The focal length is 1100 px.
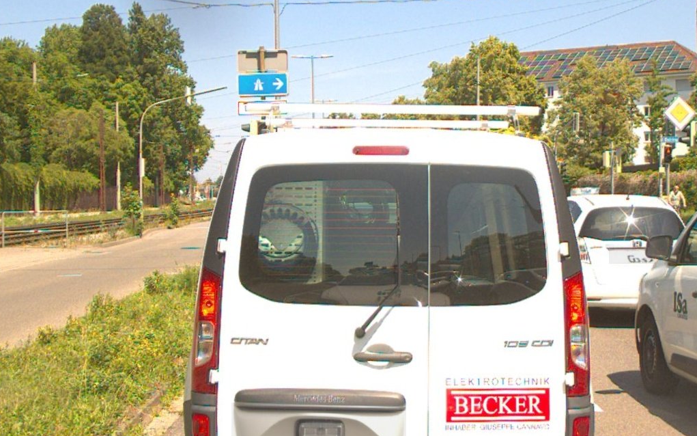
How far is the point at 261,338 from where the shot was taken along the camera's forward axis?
443cm

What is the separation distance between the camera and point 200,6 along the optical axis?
29178mm

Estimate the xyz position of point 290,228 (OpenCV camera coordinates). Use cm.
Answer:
(-25, 4, 480)

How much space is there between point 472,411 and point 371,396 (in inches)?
16.6

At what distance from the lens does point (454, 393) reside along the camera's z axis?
4408 millimetres

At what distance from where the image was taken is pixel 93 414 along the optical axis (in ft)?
21.4

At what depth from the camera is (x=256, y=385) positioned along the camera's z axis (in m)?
4.45

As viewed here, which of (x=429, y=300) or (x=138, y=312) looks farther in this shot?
(x=138, y=312)

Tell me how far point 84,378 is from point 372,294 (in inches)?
136

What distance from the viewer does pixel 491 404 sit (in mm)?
4390

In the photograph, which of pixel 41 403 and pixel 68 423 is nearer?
pixel 68 423

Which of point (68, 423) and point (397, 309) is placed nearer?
point (397, 309)

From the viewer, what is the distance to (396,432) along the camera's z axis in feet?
14.4

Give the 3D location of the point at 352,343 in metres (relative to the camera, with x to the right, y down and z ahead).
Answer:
(0.02, 0.48, 4.42)

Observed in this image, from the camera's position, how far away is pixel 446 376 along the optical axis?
4.40m

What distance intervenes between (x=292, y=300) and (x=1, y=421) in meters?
2.84

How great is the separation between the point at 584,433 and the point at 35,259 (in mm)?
24929

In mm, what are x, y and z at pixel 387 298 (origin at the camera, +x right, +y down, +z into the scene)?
(154, 303, 4367)

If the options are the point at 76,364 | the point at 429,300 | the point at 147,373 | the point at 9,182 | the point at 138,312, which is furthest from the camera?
the point at 9,182

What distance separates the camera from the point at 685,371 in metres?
8.03

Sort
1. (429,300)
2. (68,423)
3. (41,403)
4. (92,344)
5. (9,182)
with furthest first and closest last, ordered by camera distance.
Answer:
(9,182) → (92,344) → (41,403) → (68,423) → (429,300)

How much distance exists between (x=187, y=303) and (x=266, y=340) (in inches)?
340

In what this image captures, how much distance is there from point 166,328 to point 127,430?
3764mm
